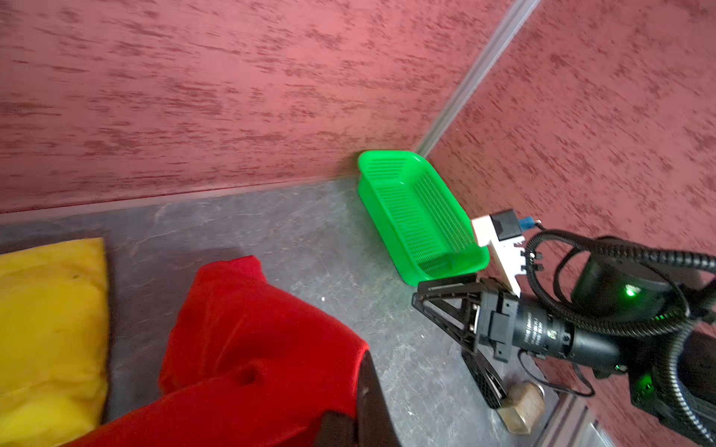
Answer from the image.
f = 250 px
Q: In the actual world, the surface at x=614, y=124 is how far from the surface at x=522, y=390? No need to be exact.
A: ~54 centimetres
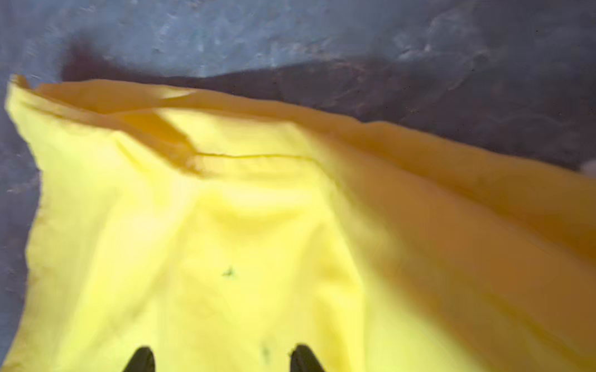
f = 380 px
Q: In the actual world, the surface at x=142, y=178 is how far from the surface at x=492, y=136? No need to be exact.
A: ~15 centimetres
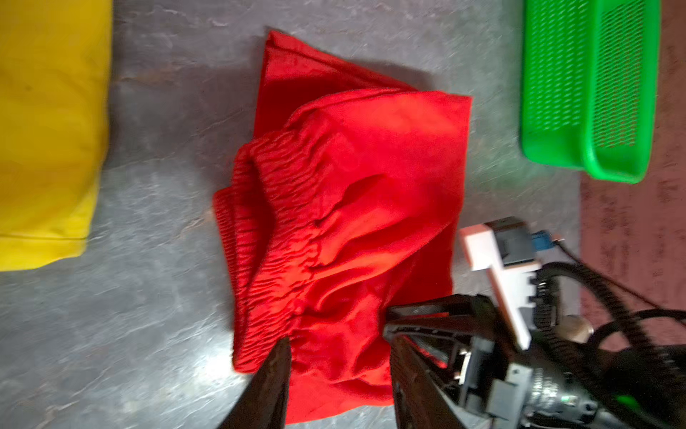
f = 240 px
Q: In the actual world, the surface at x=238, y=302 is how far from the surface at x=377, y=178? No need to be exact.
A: ~15 centimetres
